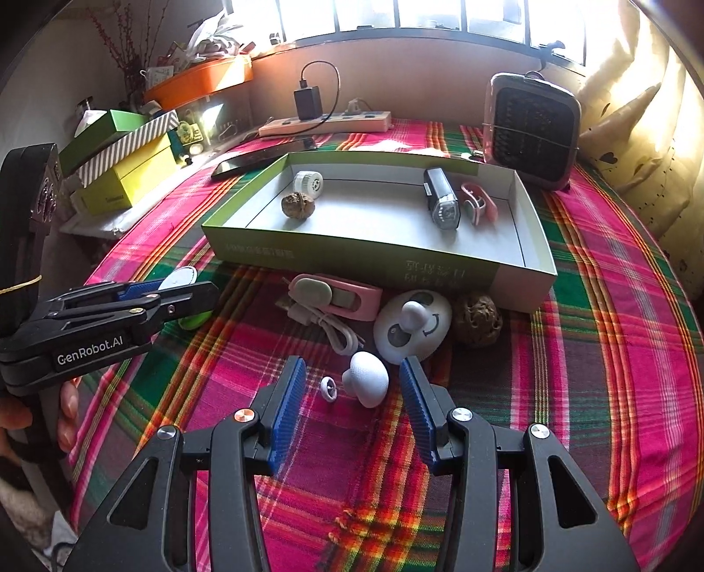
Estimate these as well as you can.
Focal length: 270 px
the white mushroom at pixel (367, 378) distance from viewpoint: 11.0 cm
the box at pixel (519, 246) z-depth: 18.3 cm
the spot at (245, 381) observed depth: 13.8 cm
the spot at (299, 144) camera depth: 36.6 cm
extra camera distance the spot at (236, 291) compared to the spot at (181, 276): 3.1 cm
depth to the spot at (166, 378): 14.1 cm
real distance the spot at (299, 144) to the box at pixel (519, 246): 34.0 cm
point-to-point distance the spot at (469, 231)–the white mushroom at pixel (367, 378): 15.2 cm
